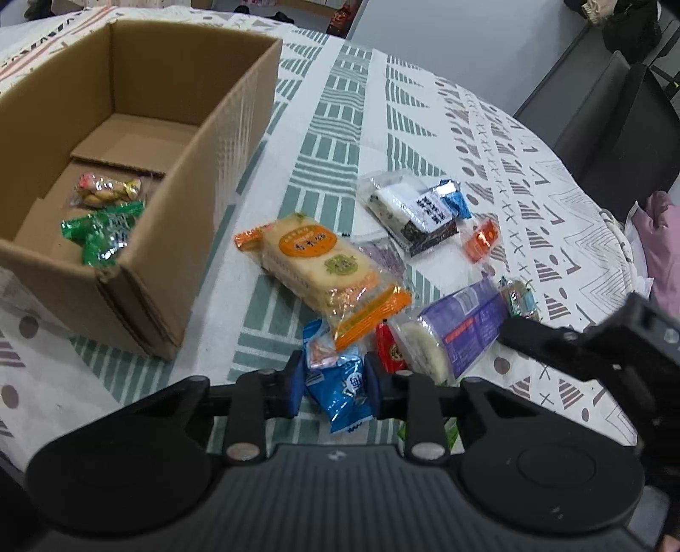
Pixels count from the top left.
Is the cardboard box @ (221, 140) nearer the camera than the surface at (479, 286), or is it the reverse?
The cardboard box @ (221, 140).
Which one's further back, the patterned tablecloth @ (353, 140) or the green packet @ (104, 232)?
The patterned tablecloth.
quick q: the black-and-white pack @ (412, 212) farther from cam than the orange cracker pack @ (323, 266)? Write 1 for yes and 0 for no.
1
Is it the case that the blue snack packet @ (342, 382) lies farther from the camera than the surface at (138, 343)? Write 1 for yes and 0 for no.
1
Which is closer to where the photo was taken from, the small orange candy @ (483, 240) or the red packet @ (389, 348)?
The red packet.
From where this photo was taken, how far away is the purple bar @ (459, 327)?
162 mm.
